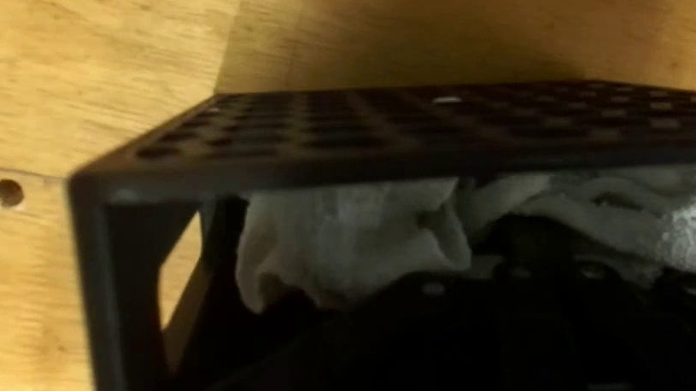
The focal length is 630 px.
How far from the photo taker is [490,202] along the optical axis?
0.506 feet

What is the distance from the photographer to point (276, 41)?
206 mm

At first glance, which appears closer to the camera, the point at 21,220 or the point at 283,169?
the point at 283,169

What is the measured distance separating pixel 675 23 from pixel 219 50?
6.29 inches

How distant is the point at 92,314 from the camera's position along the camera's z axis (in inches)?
3.31

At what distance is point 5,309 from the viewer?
222 mm

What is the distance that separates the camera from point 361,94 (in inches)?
7.11

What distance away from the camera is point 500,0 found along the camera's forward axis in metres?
0.207

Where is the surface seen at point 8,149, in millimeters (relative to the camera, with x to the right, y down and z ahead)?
(-107, -15, 209)

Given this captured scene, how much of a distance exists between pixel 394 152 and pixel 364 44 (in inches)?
5.29

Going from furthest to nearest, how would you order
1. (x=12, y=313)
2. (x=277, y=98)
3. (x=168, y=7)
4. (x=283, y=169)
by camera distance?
(x=12, y=313) > (x=168, y=7) > (x=277, y=98) > (x=283, y=169)

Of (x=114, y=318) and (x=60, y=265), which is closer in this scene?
(x=114, y=318)

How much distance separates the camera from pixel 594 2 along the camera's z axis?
0.687ft

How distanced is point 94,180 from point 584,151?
62mm

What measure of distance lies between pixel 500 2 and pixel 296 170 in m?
0.154

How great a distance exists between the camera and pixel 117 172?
80 millimetres

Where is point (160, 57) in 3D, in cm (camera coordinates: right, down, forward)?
(-6.0, -4.4, 20.5)

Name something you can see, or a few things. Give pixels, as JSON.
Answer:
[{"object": "crumpled off-white towel", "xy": [352, 236]}]
